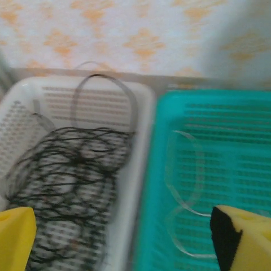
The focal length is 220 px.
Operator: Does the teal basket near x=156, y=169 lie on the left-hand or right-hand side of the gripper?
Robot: Right
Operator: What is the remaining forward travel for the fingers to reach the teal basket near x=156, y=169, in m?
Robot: 0.170 metres
